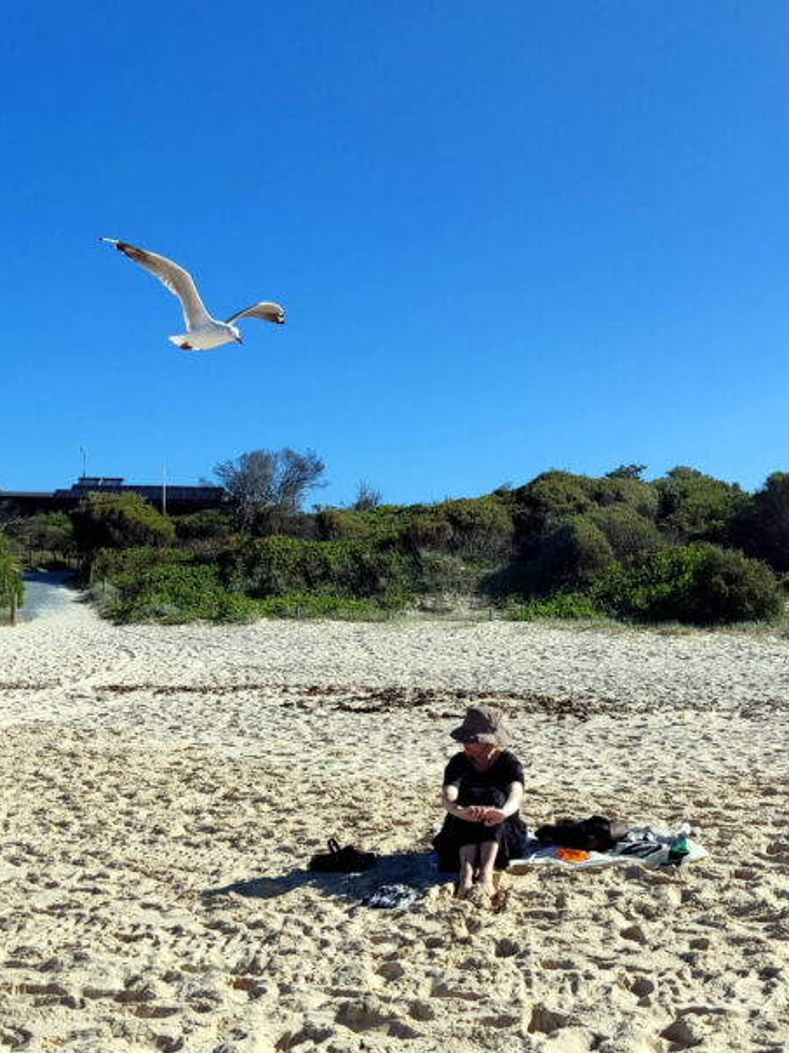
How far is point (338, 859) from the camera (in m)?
5.543
